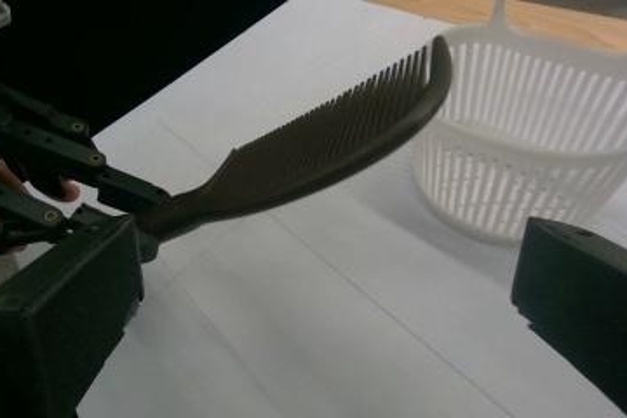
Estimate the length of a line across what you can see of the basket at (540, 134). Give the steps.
True size ≈ 12.3 cm
Edge pixels: (512, 240), (559, 42)
Size in the image = √((559 - 512)² + (240 - 42)²) = 204 px
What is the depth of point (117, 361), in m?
0.279
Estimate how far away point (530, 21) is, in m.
0.415
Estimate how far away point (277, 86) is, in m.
0.426
